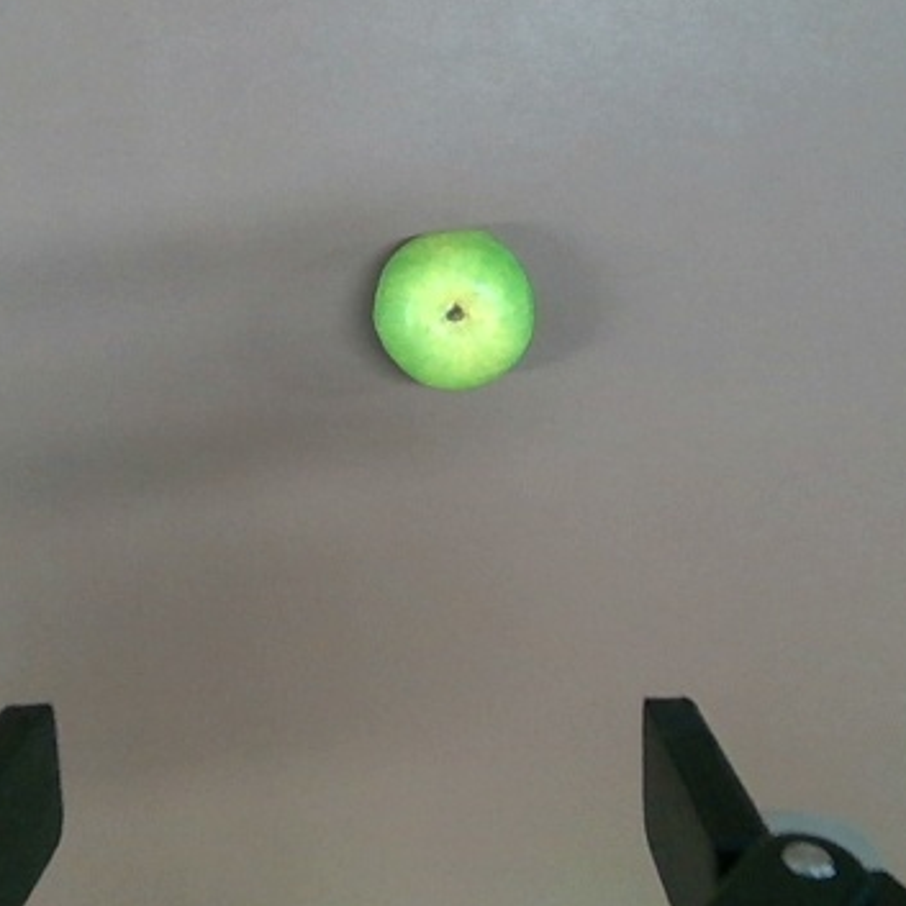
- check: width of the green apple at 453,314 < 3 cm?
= no
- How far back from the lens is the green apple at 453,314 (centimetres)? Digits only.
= 47
